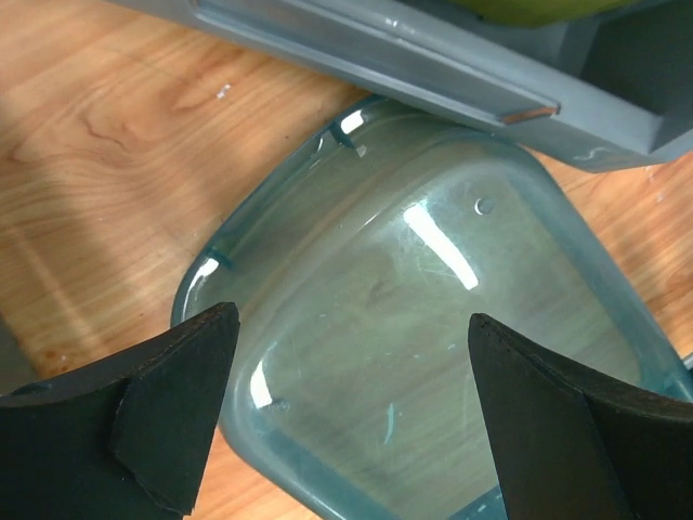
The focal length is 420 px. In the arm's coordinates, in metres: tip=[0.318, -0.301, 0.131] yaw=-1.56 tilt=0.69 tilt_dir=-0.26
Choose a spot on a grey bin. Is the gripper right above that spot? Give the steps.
Grey bin: at (433, 54)
Going straight down, the gripper lands at: (312, 254)
Error right in the picture ≈ 0.036 m
Error up in the picture ≈ 0.095 m
Picture right, in the arm's axes = (cos(yaw), sin(yaw)) = (cos(-1.56), sin(-1.56)) = (0.011, -1.000)
Picture up, in the arm's axes = (-sin(yaw), cos(yaw)) = (1.000, 0.011)
Move = error right × picture right + error up × picture up = 0.036 × (0.011, -1.000) + 0.095 × (1.000, 0.011) = (0.095, -0.035) m
New position = tip + move = (0.318, -0.301) + (0.095, -0.035) = (0.413, -0.336) m
Length of the move = √(0.095² + (-0.035)²) = 0.101 m
Lined up (within 0.02 m)? 0.101 ≥ 0.02, so no
